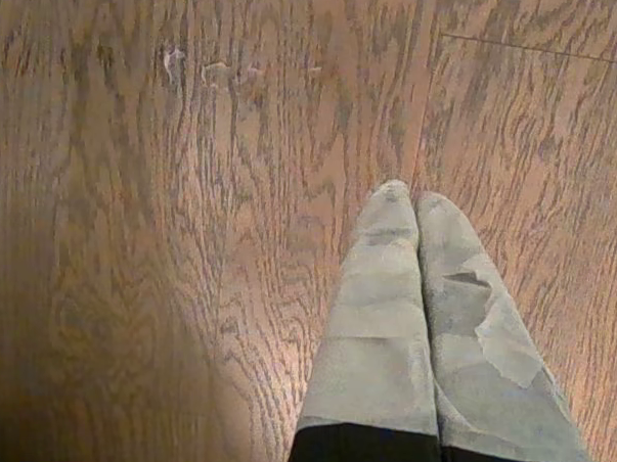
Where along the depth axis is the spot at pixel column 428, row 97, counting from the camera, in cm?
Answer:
47.7 centimetres
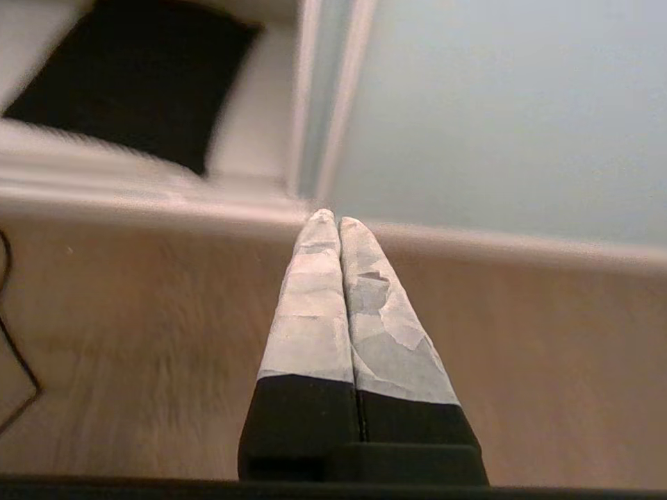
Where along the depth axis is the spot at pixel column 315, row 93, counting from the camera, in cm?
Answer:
65.1 centimetres
